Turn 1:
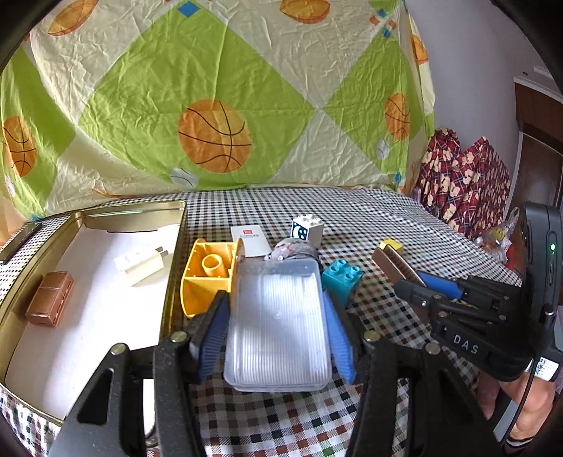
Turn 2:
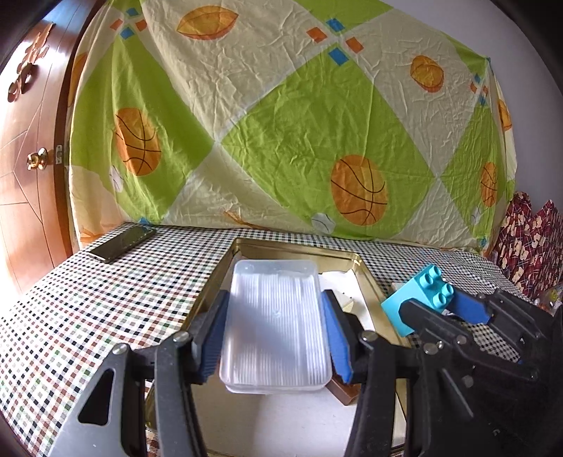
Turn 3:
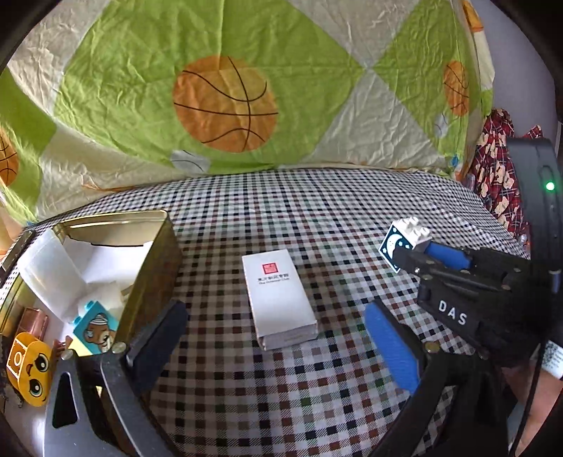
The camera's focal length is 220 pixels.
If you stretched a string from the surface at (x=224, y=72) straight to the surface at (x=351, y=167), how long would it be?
Approximately 290 millimeters
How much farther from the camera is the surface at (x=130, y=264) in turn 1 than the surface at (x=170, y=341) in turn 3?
101 millimeters
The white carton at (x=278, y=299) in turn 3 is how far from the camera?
Approximately 145 millimeters
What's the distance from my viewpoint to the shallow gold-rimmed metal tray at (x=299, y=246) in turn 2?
Approximately 335 millimeters
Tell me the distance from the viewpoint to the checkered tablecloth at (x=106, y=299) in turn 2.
Approximately 214 millimeters
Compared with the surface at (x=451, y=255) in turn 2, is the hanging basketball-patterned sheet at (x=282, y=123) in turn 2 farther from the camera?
No
